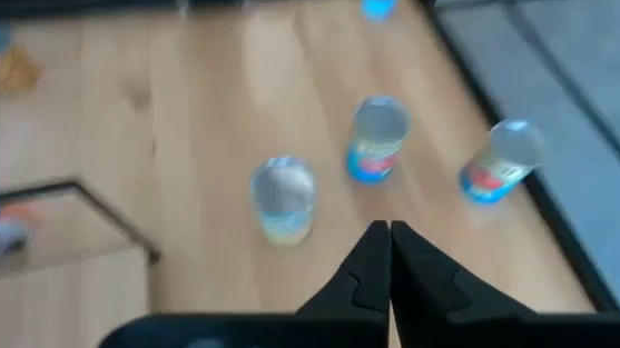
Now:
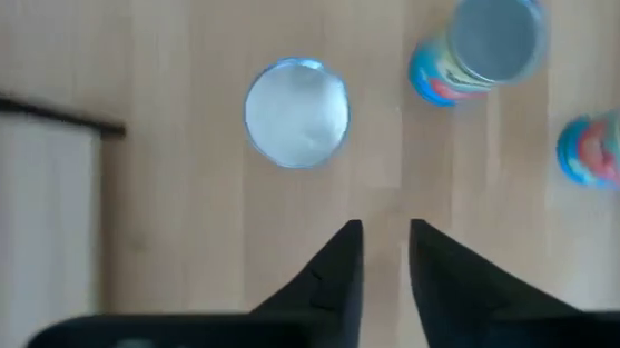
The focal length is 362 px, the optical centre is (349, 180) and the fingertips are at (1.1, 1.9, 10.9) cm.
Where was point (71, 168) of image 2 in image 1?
[132, 280]
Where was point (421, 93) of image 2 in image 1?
[360, 180]
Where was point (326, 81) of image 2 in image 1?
[294, 166]
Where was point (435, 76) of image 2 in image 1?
[361, 157]
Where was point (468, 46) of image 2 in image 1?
[369, 129]
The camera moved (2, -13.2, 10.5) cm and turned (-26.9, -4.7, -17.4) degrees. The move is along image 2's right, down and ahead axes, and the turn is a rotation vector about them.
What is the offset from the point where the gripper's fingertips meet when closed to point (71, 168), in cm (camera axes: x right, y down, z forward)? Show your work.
Match in image 1: (132, 280)
Lens distortion: small
With the camera's turn undone = (132, 280) rotated by (26.9, 4.7, 17.4) degrees = (172, 44)
Parallax in y = 44 − 168 = -124 px
Pixels from centre = 44 − 180 = -136 px
Depth = (focal length × move down − pixels from centre × move ahead) / parallax = (362 × (-13.2) − (-136) × 10.5) / (-124) = (-4778.4 − (-1428)) / (-124) = -3350.4 / (-124) = 27.0 cm
Right of the camera ≈ -20.9 cm
Down from the camera ≈ -0.9 cm
From the fingertips = (right, down, depth) − fingertips = (-20.9, -0.9, 27.0) − (1.1, 1.9, 10.9) = (-22.0, -2.8, 16.1) cm
Between the fingers? no
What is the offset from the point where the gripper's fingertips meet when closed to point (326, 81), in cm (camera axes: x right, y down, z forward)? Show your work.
Match in image 1: (294, 166)
Lens distortion: small
With the camera's turn undone = (294, 166) rotated by (26.9, 4.7, 17.4) degrees = (354, -32)
Parallax in y = -32 − 81 = -113 px
Pixels from centre = -32 − 180 = -212 px
Depth = (focal length × move down − pixels from centre × move ahead) / parallax = (362 × (-13.2) − (-212) × 10.5) / (-113) = (-4778.4 − (-2226)) / (-113) = -2552.4 / (-113) = 22.6 cm
Right of the camera = (x − centre x) × depth / focal length = (326 − 349) × 22.6 / 362 = -1.4 cm
Down from the camera = (y − centre y) × depth / focal length = (81 − 180) × 22.6 / 362 = -6.2 cm
From the fingertips = (right, down, depth) − fingertips = (-1.4, -6.2, 22.6) − (1.1, 1.9, 10.9) = (-2.5, -8.1, 11.7) cm
Between the fingers? no
